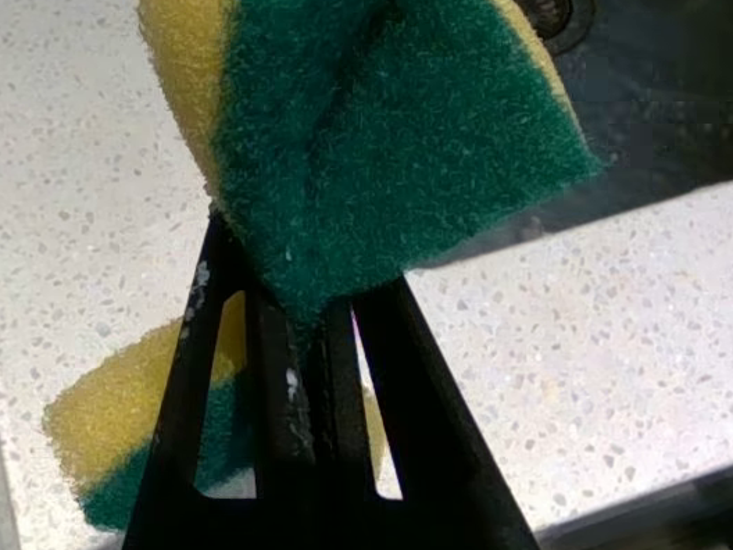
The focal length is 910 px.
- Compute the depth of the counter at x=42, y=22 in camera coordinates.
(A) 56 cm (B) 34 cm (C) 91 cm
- (B)
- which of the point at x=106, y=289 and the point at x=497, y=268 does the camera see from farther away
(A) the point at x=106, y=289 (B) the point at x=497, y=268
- (B)
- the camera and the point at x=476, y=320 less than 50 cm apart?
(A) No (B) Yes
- (B)
